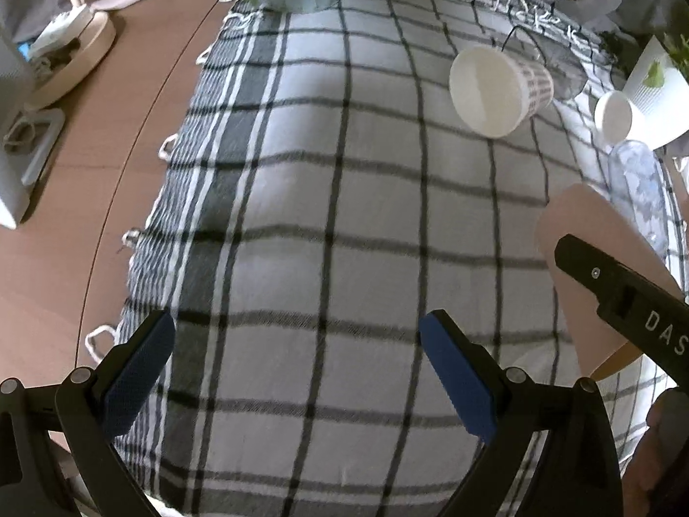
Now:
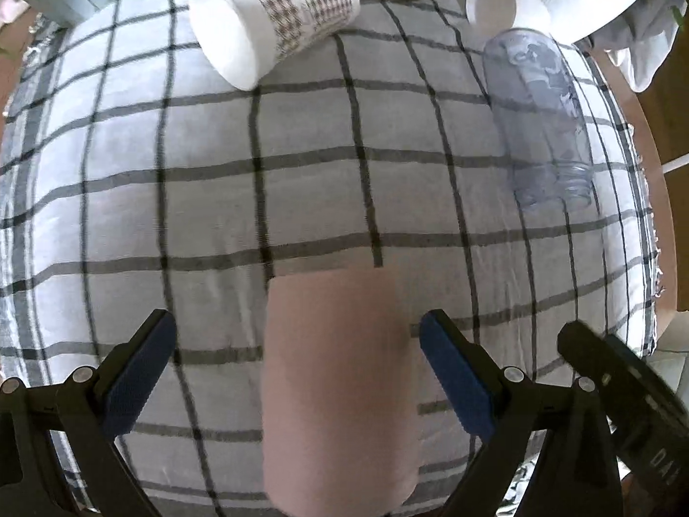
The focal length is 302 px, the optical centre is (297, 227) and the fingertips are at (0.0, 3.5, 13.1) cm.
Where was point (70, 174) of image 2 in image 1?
[318, 144]
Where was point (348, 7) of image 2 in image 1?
[549, 99]
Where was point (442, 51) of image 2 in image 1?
[583, 145]
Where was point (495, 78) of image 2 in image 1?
[615, 175]
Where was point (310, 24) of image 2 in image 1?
[537, 106]
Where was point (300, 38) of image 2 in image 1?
[531, 113]
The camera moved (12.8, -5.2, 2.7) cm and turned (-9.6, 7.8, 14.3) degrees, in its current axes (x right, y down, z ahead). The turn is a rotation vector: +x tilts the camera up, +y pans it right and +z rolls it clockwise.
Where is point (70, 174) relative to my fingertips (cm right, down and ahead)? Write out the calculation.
In image 1: (318, 144)
Lens distortion: too large to triangulate
Depth by eye: about 16.5 cm
Right of the camera: about -16.0 cm
Down from the camera: about -3.7 cm
Offset = (right, down, depth) - fingertips = (-16.0, -3.7, 16.5) - (0.0, 3.5, 13.1) = (-16.0, -7.2, 3.4) cm
Would closing now pinch that exact spot? no
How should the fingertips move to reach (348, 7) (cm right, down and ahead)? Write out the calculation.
In image 1: (549, 99)
Lens distortion: too large to triangulate
Depth by eye: about 15.3 cm
Right of the camera: about 3.3 cm
Down from the camera: about -14.1 cm
Offset = (right, down, depth) - fingertips = (3.3, -14.1, 15.3) - (0.0, 3.5, 13.1) = (3.3, -17.6, 2.2) cm
Would closing now pinch that exact spot? no
